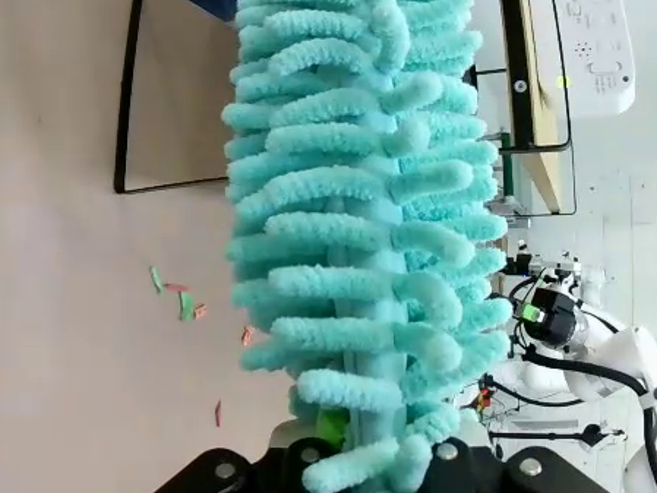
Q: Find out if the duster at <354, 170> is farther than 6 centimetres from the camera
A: yes
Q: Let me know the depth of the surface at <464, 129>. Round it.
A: approx. 12 centimetres
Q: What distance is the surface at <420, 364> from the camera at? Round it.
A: approx. 10 centimetres
